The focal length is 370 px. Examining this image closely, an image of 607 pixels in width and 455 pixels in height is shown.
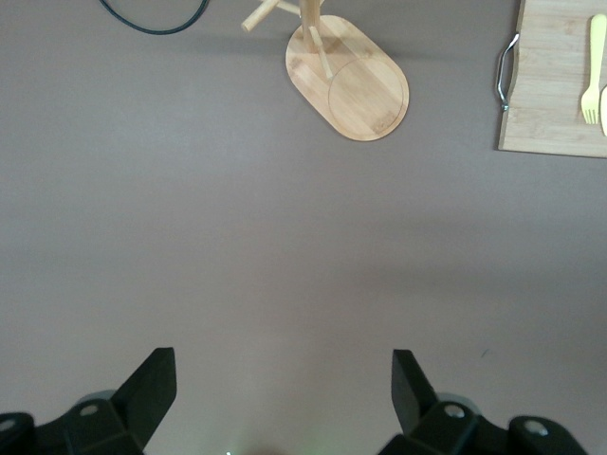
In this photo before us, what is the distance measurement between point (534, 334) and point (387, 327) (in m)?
0.262

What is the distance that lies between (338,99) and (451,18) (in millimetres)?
216

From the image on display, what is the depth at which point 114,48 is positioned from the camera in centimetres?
59.4

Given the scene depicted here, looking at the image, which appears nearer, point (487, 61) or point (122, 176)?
point (487, 61)

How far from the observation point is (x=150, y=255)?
64.7 centimetres

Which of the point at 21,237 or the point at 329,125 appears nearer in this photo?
the point at 329,125

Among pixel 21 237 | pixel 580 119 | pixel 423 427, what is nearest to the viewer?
pixel 423 427

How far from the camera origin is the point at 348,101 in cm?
58.8

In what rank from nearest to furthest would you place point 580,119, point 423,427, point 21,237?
point 423,427 → point 580,119 → point 21,237

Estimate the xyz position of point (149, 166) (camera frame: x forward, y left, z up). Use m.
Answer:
(0.623, 0.267, 0.111)

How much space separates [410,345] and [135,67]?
669 millimetres

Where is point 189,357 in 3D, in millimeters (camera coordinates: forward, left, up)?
(677, 217, -234)

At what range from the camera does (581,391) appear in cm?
66.4

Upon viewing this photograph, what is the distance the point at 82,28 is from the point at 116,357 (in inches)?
22.51

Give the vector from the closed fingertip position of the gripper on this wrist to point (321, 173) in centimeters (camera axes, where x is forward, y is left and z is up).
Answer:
(45.2, -3.6, 15.9)

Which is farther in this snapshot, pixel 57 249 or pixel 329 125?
pixel 57 249

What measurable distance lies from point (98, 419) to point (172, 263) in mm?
578

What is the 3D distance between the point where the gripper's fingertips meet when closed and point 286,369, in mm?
546

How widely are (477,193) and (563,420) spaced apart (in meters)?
0.458

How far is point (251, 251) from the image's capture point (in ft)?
2.104

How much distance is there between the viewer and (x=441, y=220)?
62.3cm

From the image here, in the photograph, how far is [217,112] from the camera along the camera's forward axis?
605mm

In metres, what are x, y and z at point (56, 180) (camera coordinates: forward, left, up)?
(0.631, 0.433, 0.088)

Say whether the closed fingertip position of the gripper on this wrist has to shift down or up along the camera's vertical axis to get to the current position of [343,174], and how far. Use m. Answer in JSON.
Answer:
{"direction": "up", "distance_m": 0.157}

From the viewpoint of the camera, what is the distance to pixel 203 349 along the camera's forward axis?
2.209ft

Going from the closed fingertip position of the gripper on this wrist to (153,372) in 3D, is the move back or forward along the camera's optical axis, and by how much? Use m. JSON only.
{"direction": "back", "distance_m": 0.035}

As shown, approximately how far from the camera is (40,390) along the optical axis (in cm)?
69.6
